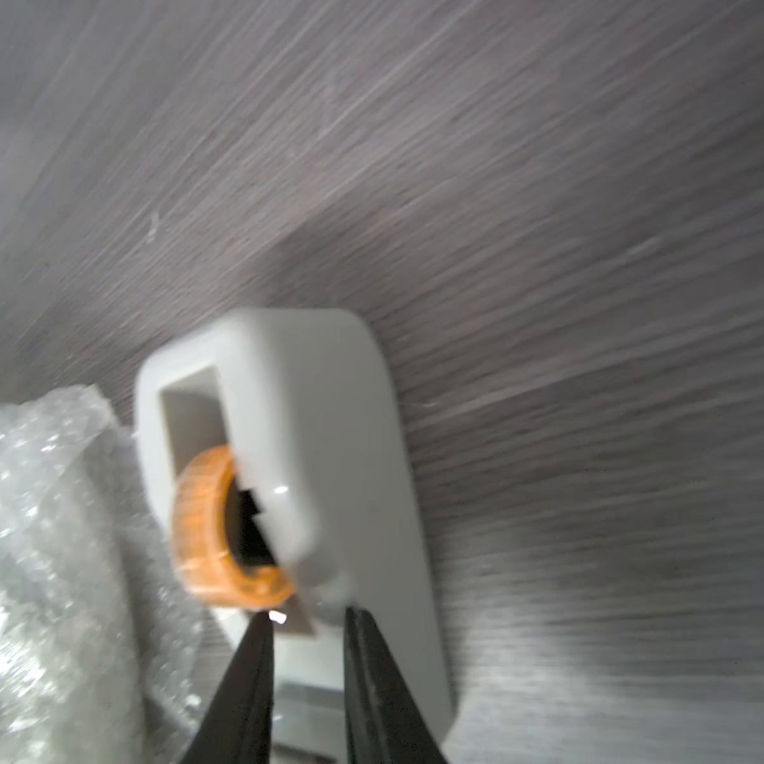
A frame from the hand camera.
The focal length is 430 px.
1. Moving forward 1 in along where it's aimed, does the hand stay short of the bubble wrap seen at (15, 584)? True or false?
true
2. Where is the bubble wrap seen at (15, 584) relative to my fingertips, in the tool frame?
4.4 in left, 1.6 in down, 1.8 in forward
